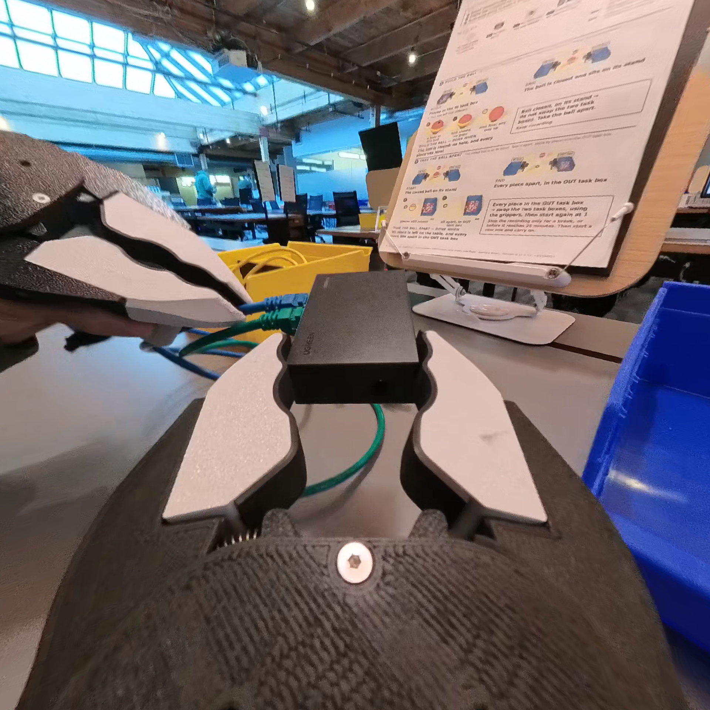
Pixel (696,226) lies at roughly 238.9 cm from the camera.
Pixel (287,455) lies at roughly 7.2 cm from the camera.
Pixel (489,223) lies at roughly 38.2 cm from the camera.
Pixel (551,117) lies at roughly 35.7 cm from the camera.
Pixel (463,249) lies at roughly 39.4 cm from the camera.
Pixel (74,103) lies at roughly 482.8 cm from the camera.
